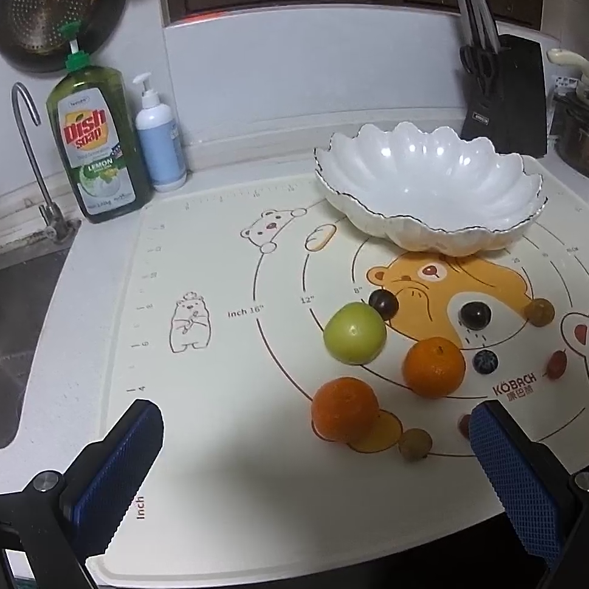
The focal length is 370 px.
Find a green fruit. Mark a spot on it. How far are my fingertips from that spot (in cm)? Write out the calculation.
Where the fingertips would meet: at (315, 393), depth ≈ 13.1 cm
Green fruit: at (355, 334), depth ≈ 27.2 cm
Forward = object depth - fingertip depth = 27.2 - 13.1 = 14.1 cm
Right of the fingertips ≈ 2.9 cm
Down from the fingertips ≈ -0.7 cm
Distance = √(forward² + right² + down²) = √(14.1² + 2.9² + (-0.7)²) = 14.4 cm
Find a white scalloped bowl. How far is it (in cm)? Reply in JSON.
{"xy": [440, 191], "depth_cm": 48.8}
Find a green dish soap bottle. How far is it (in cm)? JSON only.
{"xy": [92, 126], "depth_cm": 38.4}
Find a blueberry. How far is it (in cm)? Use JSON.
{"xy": [484, 361], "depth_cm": 27.7}
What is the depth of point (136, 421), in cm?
9.1
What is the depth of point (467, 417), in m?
0.257
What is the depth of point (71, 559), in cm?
4.2
